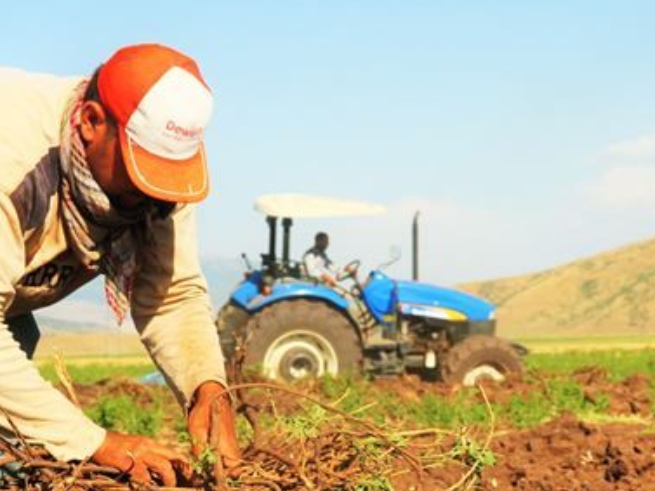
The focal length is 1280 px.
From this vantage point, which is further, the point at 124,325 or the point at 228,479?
the point at 124,325

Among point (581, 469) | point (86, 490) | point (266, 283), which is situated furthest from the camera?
point (266, 283)

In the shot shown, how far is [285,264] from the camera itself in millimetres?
14860

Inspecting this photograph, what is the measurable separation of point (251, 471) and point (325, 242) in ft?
37.2

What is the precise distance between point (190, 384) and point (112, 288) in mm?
408

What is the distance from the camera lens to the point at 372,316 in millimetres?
15047

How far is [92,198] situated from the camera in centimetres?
345

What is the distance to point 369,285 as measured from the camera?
15245mm

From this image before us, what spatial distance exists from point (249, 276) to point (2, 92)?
11350 millimetres

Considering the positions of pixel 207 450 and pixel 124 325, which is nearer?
pixel 207 450

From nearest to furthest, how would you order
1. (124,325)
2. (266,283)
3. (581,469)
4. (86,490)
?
(86,490) → (124,325) → (581,469) → (266,283)

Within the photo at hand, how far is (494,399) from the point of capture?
12826mm

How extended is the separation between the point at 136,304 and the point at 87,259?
0.48m

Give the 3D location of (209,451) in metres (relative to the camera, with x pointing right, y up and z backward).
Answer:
(-0.30, -0.53, -3.26)

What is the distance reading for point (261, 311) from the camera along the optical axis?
1418 centimetres

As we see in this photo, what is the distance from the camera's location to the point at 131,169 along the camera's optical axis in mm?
3316

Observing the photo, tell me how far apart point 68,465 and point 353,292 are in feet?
38.9

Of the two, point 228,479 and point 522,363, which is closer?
point 228,479

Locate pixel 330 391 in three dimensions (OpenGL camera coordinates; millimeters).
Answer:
(33, -1368, -11991)

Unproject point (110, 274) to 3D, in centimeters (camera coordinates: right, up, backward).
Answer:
(-66, -9, -390)

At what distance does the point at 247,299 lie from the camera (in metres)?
14.7

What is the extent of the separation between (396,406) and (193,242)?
24.0 ft

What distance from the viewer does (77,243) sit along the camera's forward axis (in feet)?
11.9
